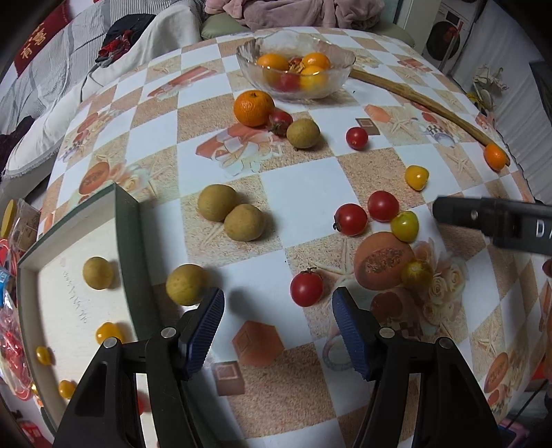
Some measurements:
the tangerine located at (254, 108) depth estimate: 15.5 cm.
more remote of the red cherry tomato located at (306, 288) and the spot at (171, 353): The red cherry tomato located at (306, 288).
lens-to-brown longan located at (185, 285) distance: 11.0 cm.
line length the red cherry tomato located at (306, 288) to the brown longan located at (185, 285): 6.8 cm.
the green-rimmed tray located at (129, 234) depth (from camera): 12.9 cm.
